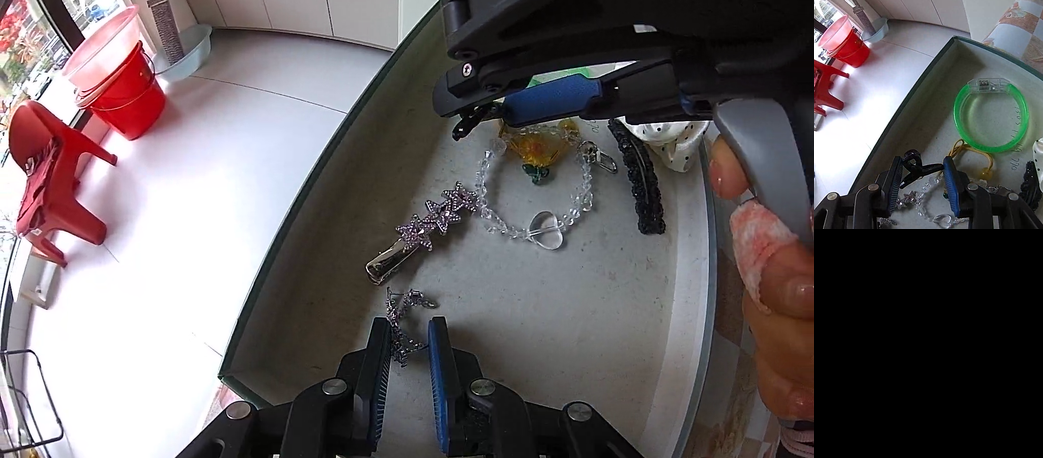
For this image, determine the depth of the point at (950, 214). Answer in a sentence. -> The image puts the point at (950, 214) at a depth of 11.9 cm.
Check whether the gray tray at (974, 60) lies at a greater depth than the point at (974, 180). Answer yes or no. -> yes
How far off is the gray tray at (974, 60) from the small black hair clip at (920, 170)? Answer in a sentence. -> The 3D distance between the small black hair clip at (920, 170) and the gray tray at (974, 60) comes to 13.4 cm.
